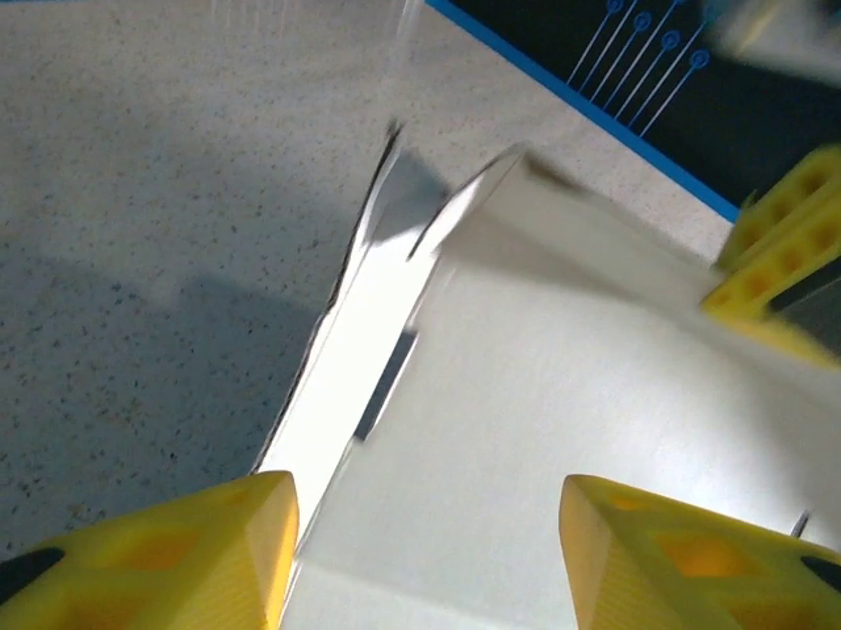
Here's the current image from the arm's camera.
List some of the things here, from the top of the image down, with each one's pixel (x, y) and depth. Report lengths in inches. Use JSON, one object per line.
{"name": "black mat", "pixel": [645, 71], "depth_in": 22.4}
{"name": "white cardboard box", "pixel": [523, 334], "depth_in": 6.8}

